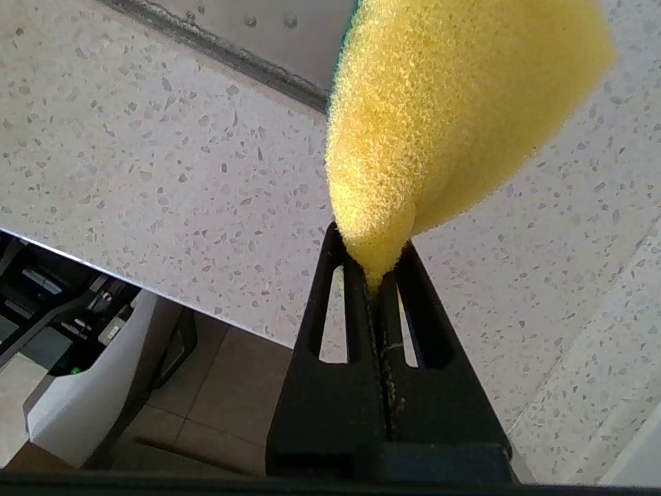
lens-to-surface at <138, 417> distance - 118.6 cm
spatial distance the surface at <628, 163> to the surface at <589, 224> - 3.1 cm
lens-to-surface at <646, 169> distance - 20.1 cm
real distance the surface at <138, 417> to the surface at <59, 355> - 31.9 cm
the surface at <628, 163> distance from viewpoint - 20.0 cm
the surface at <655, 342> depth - 18.6 cm
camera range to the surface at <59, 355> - 97.1 cm
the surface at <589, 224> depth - 20.7 cm
